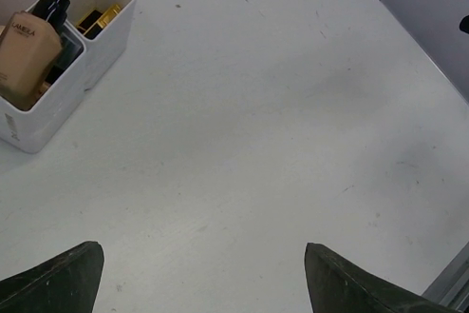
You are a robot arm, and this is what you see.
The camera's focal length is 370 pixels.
* **the box @ 13,129 left/right of gripper:** left
